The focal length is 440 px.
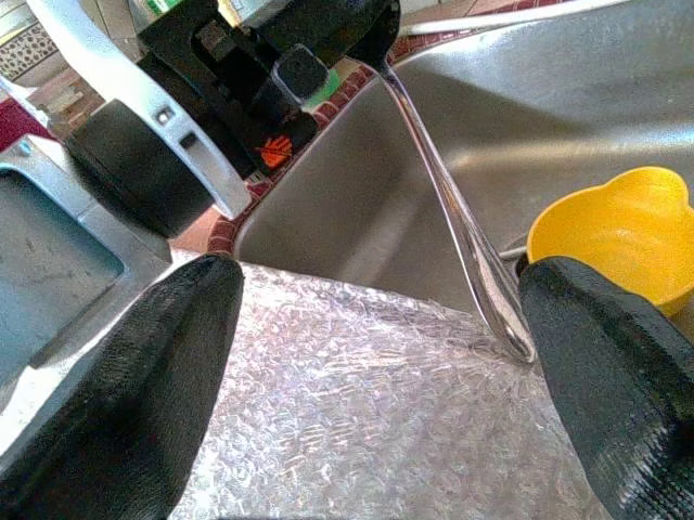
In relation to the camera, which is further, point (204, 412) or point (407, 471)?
point (407, 471)

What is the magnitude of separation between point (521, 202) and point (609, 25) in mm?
159

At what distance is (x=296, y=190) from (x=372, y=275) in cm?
11.6

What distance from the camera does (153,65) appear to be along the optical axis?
12.2 cm

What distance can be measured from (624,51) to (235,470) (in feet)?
1.32

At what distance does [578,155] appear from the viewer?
0.42m

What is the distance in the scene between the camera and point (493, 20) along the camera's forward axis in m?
0.39

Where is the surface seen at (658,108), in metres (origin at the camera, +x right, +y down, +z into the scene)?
(0.261, -0.124, 0.360)

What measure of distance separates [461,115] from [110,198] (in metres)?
0.42

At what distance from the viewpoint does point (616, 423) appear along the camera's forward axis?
0.07 m

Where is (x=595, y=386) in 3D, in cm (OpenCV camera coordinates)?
(4.1, 2.1, 7.1)

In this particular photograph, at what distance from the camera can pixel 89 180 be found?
0.12 meters

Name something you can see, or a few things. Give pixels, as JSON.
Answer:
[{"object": "metal spoon", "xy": [455, 228]}]

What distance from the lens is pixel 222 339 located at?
0.286ft

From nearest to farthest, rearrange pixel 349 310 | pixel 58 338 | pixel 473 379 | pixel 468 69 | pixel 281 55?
1. pixel 58 338
2. pixel 281 55
3. pixel 473 379
4. pixel 349 310
5. pixel 468 69

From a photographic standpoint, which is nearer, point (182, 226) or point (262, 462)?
point (182, 226)

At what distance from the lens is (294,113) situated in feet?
0.45

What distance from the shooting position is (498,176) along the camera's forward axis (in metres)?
0.46
